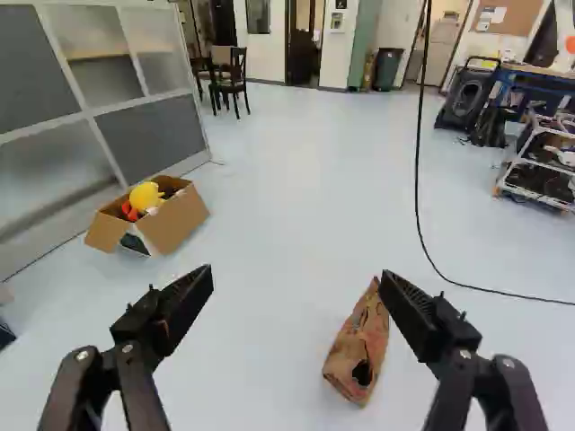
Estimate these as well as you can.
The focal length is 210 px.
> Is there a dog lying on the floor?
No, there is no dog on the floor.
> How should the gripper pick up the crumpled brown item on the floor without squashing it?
Grip it gently across its narrow side.
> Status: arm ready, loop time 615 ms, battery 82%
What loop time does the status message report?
615 ms
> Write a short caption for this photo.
A robot gripper faces a wide, pale floor in a cluttered workspace.
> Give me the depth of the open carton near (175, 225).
1.27 meters
